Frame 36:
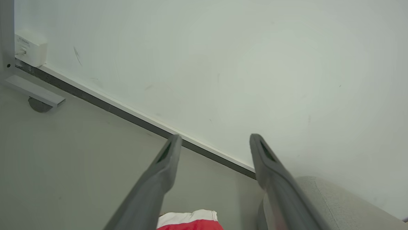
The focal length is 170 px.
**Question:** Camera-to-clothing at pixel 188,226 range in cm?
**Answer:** 39.1cm

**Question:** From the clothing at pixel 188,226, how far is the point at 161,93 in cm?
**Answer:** 47.6cm

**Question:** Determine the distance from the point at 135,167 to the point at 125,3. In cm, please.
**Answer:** 53.9cm

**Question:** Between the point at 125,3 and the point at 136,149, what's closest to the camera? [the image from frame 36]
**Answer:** the point at 125,3

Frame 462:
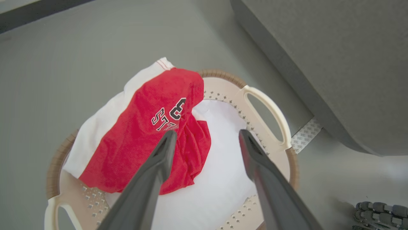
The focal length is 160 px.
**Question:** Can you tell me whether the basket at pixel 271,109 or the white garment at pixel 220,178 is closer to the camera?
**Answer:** the basket

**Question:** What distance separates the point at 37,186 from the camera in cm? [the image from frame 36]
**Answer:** 43.1cm

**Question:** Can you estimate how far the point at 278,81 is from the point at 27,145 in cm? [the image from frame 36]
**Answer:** 83.4cm

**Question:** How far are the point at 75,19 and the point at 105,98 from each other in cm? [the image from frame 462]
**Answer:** 24.9cm

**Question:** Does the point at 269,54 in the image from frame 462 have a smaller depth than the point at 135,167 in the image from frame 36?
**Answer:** yes

